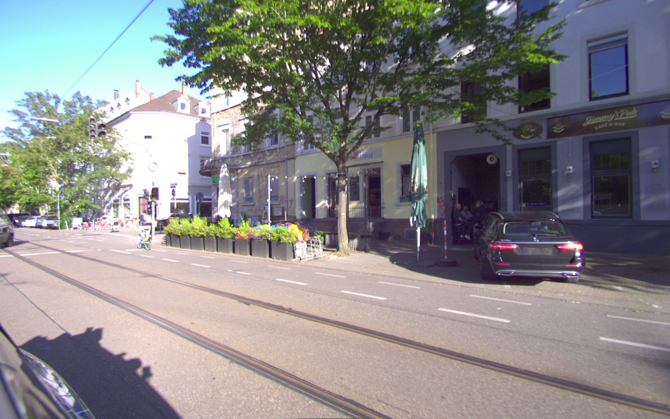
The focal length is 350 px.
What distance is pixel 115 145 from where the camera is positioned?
122 feet

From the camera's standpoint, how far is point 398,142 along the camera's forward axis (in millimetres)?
15959

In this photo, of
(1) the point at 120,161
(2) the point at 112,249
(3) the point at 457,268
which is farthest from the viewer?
(1) the point at 120,161

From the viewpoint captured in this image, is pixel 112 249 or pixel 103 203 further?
pixel 103 203

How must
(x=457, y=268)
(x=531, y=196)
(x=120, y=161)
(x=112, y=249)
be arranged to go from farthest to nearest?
1. (x=120, y=161)
2. (x=112, y=249)
3. (x=531, y=196)
4. (x=457, y=268)

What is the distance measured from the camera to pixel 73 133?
3568cm

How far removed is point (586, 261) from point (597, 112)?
23.9 feet

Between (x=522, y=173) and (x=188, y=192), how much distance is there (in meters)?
34.9

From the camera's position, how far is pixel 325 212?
19.0 meters

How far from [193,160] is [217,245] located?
92.9ft

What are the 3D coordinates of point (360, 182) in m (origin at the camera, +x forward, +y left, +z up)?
(17.38, -1.53, 1.27)

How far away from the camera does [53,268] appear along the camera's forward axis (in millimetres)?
9714

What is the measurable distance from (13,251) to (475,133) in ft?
65.6

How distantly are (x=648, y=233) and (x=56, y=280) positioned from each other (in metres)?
15.8

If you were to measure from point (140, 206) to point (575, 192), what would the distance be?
3842 centimetres

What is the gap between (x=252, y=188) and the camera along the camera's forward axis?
2332 centimetres

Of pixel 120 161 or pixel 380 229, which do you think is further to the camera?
pixel 120 161

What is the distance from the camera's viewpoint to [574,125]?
11.5 m

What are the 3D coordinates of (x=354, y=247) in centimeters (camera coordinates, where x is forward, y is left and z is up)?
(1280, -89, -141)

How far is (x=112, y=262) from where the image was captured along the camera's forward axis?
35.3 feet

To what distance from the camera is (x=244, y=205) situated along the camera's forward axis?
2372 cm

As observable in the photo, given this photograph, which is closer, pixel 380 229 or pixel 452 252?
pixel 452 252

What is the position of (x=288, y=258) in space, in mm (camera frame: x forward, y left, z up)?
(11253, 1331, -1591)
